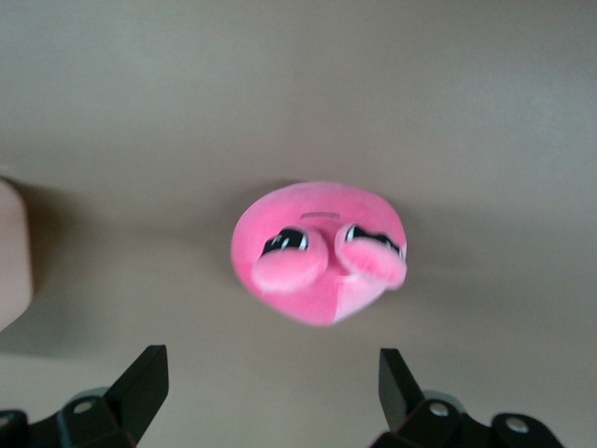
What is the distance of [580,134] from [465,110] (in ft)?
0.458

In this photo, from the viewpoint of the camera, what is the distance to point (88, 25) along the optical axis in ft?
1.295

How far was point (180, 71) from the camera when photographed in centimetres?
40.6

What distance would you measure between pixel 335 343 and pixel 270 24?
40.4cm

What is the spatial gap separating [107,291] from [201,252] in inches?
5.64

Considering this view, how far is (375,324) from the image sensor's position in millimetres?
489

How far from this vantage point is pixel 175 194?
44.5cm

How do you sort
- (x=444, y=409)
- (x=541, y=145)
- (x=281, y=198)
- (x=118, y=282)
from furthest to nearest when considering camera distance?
(x=118, y=282) > (x=541, y=145) > (x=281, y=198) > (x=444, y=409)

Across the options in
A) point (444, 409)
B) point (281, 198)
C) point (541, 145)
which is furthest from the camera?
point (541, 145)

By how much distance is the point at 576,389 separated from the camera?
512 millimetres

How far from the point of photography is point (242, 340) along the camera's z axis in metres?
0.500

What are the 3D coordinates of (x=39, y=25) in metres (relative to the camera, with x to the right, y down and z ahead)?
(-0.288, -0.221, 0.396)

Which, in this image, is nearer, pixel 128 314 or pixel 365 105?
pixel 365 105

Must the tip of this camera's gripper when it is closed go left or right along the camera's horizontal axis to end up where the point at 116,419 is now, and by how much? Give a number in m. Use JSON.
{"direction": "left", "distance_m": 0.047}

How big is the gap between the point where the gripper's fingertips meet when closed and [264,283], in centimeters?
10.5

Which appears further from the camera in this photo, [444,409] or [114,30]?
[114,30]

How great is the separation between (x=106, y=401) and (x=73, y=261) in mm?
429

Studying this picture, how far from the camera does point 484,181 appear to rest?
0.434 meters

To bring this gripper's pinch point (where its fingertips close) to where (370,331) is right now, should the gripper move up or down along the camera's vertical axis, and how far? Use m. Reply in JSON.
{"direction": "down", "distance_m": 0.086}

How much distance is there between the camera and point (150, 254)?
18.39 inches

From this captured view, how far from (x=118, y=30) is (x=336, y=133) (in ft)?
0.876

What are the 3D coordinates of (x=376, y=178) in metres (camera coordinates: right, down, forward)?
(0.091, -0.056, 0.435)

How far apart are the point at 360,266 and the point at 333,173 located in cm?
19.3

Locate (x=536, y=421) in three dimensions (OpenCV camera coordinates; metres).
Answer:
(0.065, 0.054, 0.098)

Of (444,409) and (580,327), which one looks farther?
(580,327)

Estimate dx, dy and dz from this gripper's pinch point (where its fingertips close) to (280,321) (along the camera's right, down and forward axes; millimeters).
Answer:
(-17, 71, 327)

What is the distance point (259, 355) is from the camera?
0.506m
